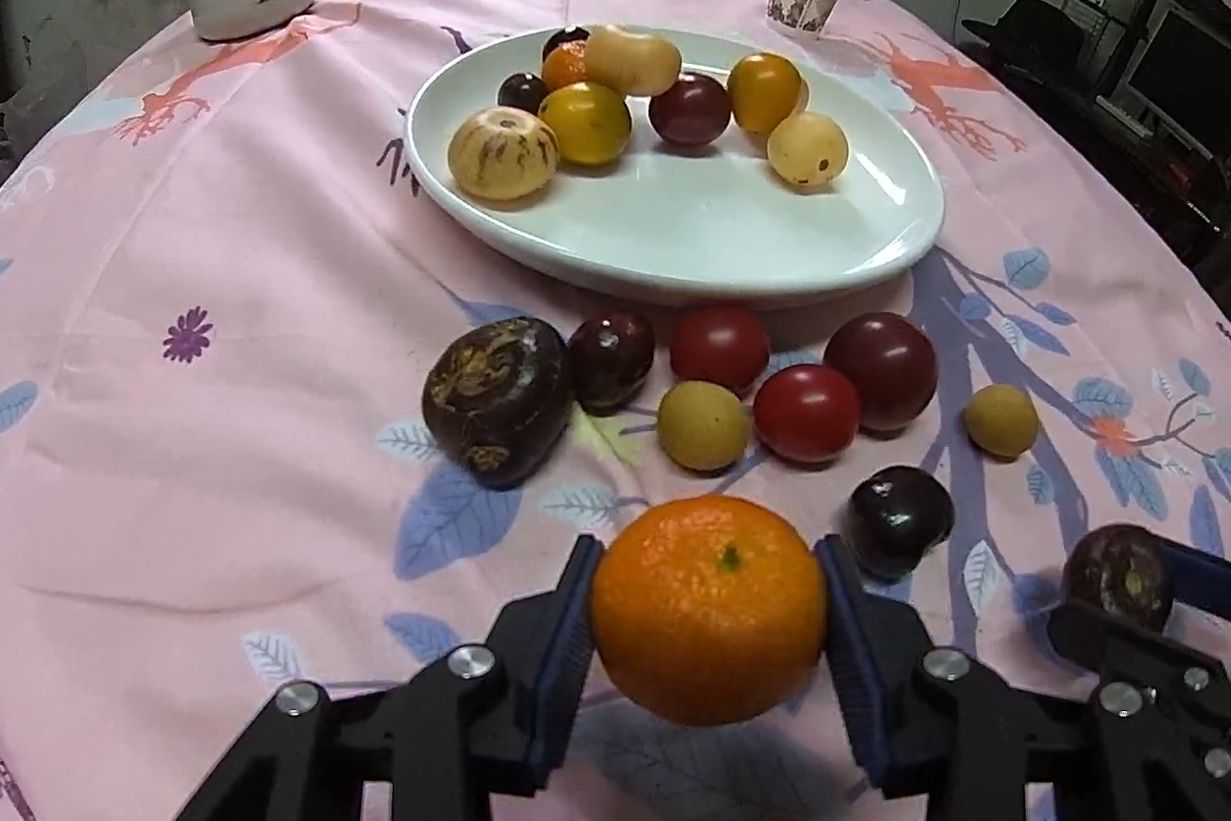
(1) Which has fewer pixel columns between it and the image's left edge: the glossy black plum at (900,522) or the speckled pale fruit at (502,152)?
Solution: the speckled pale fruit
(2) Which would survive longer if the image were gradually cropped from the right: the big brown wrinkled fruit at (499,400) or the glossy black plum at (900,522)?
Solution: the big brown wrinkled fruit
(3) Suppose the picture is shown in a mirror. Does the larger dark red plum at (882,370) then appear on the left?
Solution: yes
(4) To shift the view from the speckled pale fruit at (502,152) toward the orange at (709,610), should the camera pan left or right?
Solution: right
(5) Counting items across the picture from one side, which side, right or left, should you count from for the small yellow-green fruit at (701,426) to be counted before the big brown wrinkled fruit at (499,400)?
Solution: right
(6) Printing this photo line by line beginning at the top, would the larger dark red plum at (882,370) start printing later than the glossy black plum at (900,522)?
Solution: no
